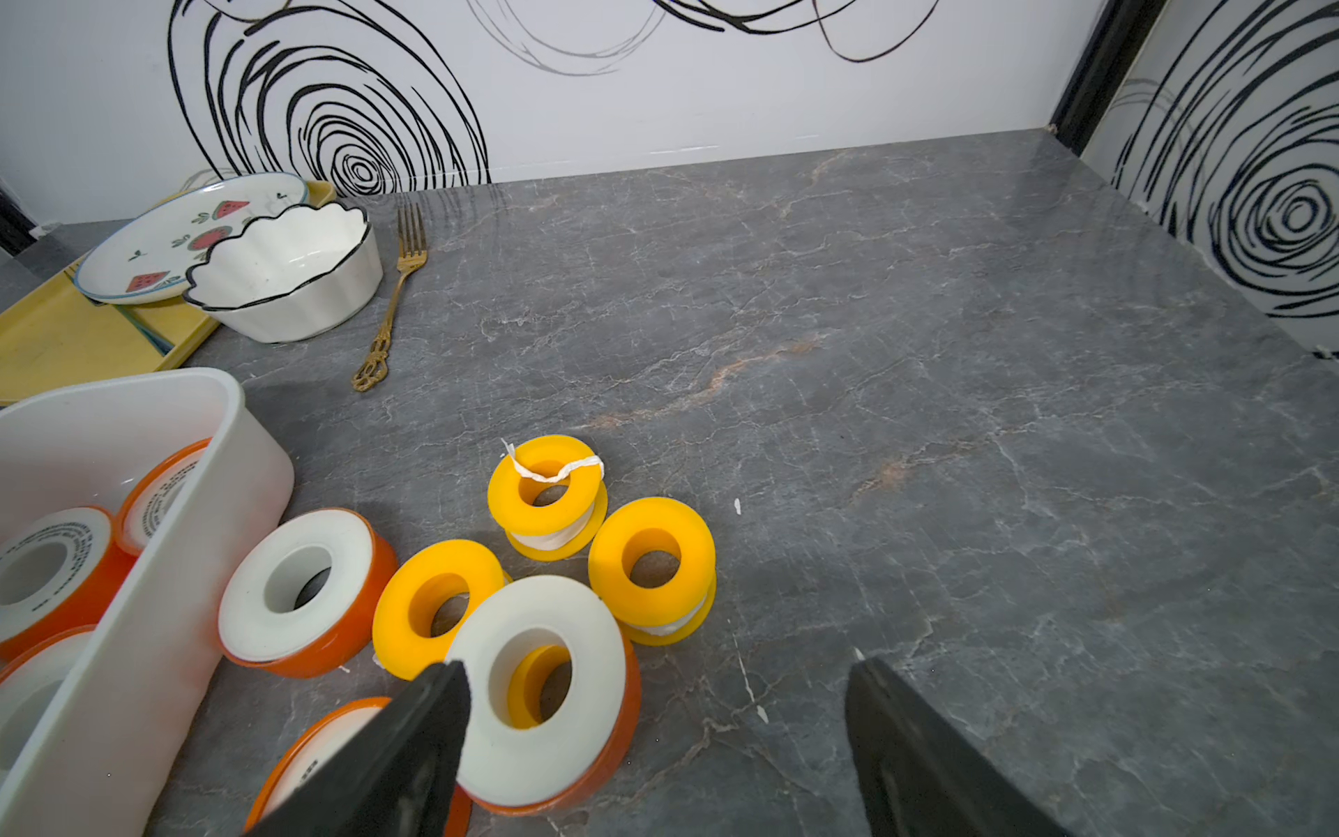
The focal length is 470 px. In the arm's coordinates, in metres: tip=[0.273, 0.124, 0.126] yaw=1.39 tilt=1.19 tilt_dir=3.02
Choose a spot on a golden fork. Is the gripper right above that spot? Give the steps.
Golden fork: at (369, 376)
Spot straight below the gripper: (703, 767)
Offset right in the image ≈ -0.224 m
Offset up in the image ≈ 0.216 m
Image right, in the arm's axes = (cos(yaw), sin(yaw)) = (cos(1.39), sin(1.39)) = (0.180, 0.984)
Image up, in the arm's axes = (-sin(yaw), cos(yaw)) = (-0.984, 0.180)
Move = offset right × image right + offset up × image up = -0.224 × (0.180, 0.984) + 0.216 × (-0.984, 0.180) = (-0.253, -0.182) m
Goal = tip + move = (0.273, 0.124) + (-0.253, -0.182) = (0.020, -0.058) m
Distance to move = √((-0.253)² + (-0.182)²) = 0.312 m
Lined up (within 0.02 m)? 0.312 ≥ 0.02, so no
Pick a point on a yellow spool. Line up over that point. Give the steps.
Yellow spool: at (453, 568)
Spot straight below the gripper: (703, 767)
Offset right in the image ≈ -0.110 m
Offset up in the image ≈ 0.070 m
Image right, in the arm's axes = (cos(yaw), sin(yaw)) = (cos(1.39), sin(1.39)) = (0.180, 0.984)
Image up, in the arm's axes = (-sin(yaw), cos(yaw)) = (-0.984, 0.180)
Move = offset right × image right + offset up × image up = -0.110 × (0.180, 0.984) + 0.070 × (-0.984, 0.180) = (-0.089, -0.096) m
Goal = tip + move = (0.273, 0.124) + (-0.089, -0.096) = (0.184, 0.028) m
Distance to move = √((-0.089)² + (-0.096)²) = 0.131 m
Already lined up (within 0.02 m)? 0.131 ≥ 0.02, so no
